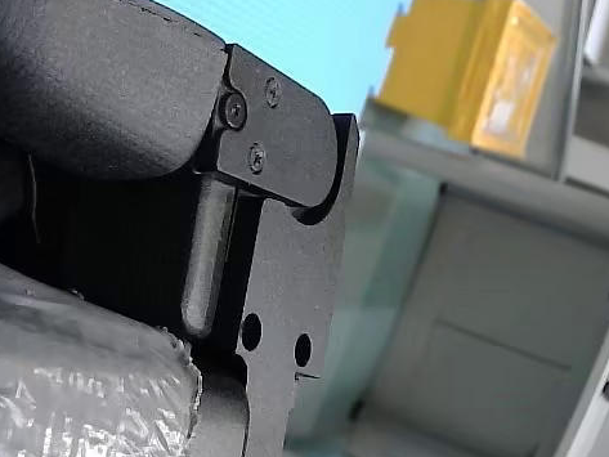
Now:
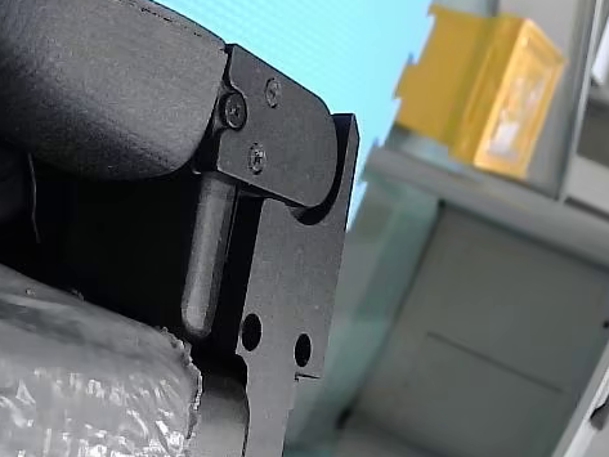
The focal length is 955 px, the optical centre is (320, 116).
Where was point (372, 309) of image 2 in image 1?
[379, 298]
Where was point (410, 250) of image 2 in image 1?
[413, 237]
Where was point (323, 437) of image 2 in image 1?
[337, 429]
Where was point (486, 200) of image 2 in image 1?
[485, 178]
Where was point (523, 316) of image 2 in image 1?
[529, 297]
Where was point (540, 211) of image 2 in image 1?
[539, 187]
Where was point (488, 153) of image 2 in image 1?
[485, 132]
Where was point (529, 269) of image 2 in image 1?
[533, 250]
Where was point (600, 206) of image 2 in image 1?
[600, 185]
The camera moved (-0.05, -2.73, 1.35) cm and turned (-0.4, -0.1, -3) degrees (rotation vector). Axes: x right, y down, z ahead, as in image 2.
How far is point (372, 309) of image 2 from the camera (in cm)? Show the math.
Match in image 1: (379, 298)
Lens distortion: too large to triangulate
Depth by eye ≈ 187.4 cm
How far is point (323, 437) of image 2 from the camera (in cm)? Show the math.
Match in image 1: (337, 429)
Lens distortion: too large to triangulate
Depth by eye ≈ 193.5 cm
